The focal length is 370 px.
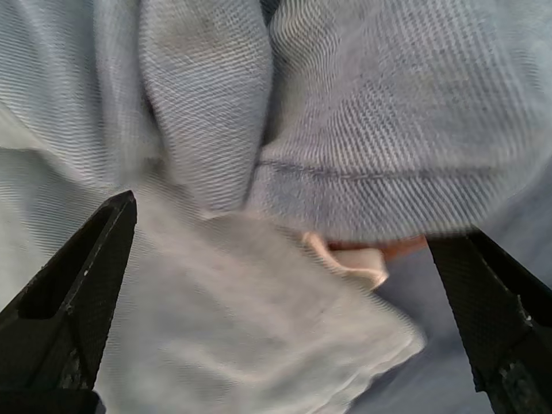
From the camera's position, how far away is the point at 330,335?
183 millimetres

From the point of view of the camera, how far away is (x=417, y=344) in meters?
0.19

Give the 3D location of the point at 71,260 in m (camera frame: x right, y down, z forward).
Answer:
(-0.046, 0.012, 0.081)

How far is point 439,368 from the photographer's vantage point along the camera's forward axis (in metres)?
0.20

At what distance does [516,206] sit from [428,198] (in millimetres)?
113

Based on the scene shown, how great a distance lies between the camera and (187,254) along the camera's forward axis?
0.580 feet

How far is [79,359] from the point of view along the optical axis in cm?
7.3

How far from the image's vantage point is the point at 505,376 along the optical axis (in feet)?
0.26

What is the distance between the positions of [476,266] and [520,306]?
0.045ft

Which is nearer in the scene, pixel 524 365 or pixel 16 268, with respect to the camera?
pixel 524 365

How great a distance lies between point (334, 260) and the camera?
156 mm

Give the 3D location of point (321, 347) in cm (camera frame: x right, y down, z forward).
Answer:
(2.3, 7.0, 18.7)

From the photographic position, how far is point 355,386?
0.660 ft

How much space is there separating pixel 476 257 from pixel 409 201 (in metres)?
0.02

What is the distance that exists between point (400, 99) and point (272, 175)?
38mm

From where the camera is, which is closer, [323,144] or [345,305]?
[323,144]

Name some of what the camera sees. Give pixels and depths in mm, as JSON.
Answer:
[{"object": "bunched cloth", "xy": [238, 287], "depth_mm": 176}]

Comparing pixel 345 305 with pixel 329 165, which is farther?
pixel 345 305
